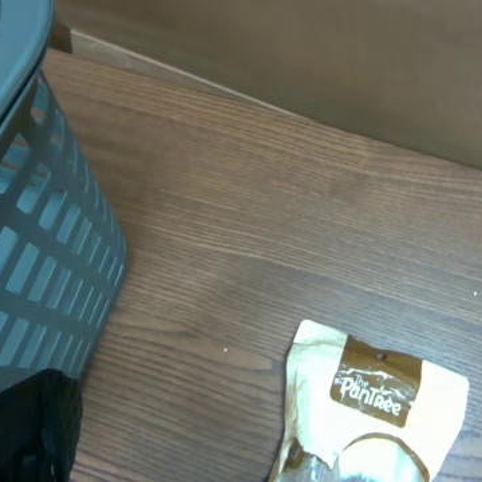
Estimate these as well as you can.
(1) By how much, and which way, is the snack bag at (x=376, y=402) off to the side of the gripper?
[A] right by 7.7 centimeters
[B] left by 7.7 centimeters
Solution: [A]
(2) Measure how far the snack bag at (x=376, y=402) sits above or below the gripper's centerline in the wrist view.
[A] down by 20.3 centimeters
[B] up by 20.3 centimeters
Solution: [A]
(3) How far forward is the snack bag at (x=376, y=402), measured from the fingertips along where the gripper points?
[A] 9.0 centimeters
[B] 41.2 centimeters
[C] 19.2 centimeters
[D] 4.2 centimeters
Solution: [C]
